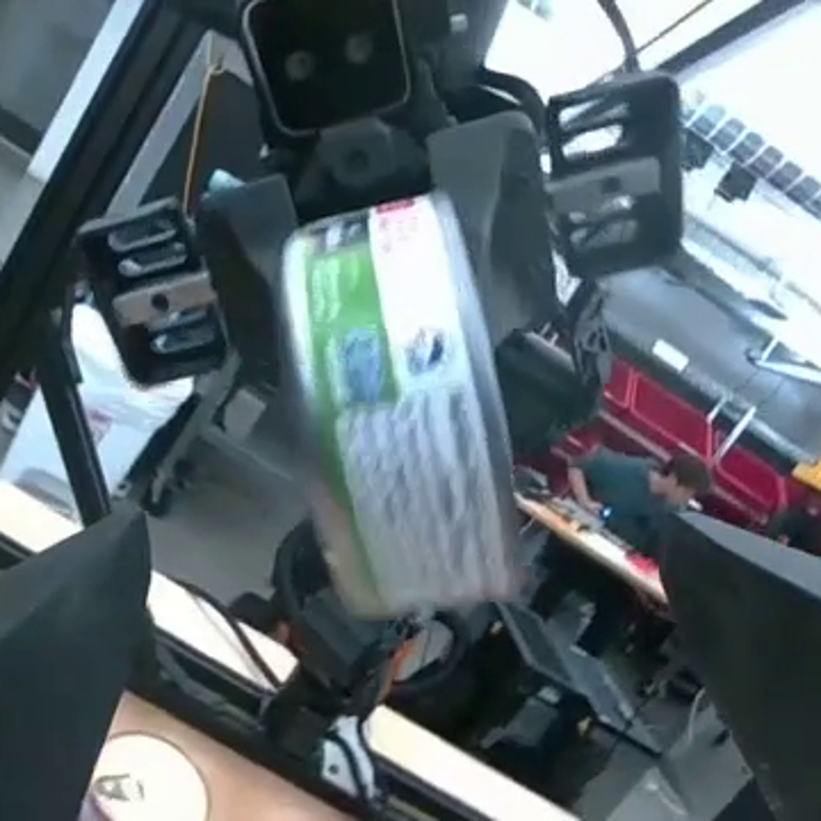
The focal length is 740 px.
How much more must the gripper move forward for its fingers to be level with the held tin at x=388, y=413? ~0.8 in
